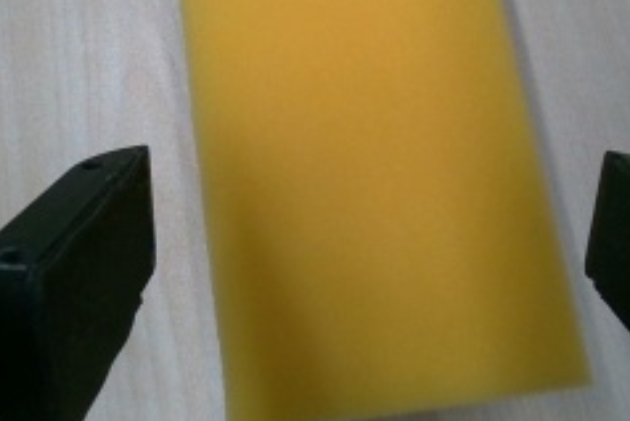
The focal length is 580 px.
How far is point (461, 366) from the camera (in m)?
0.11
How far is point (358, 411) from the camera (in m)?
0.11
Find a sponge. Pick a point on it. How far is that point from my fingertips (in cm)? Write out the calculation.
Where the fingertips would meet: at (359, 168), depth ≈ 11.2 cm
Sponge: at (395, 300), depth ≈ 10.9 cm
Ahead = object depth − fingertip depth = 10.9 − 11.2 = -0.3 cm
Right of the fingertips ≈ 0.7 cm
Down from the fingertips ≈ 2.5 cm
Straight-line distance = √(ahead² + right² + down²) = √((-0.3)² + 0.7² + 2.5²) = 2.6 cm
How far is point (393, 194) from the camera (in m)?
0.11
